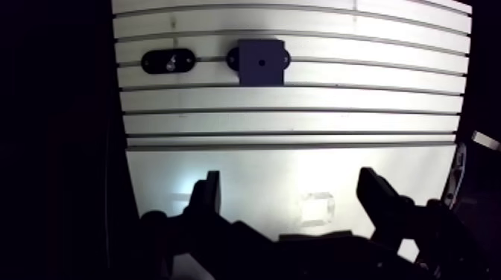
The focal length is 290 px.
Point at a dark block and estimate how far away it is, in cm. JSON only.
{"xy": [273, 50], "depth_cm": 44.5}
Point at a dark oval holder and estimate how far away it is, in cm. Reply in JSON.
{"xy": [153, 62], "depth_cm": 50.0}
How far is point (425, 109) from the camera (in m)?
0.554
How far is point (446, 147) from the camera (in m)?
0.578
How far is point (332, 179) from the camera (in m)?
0.607
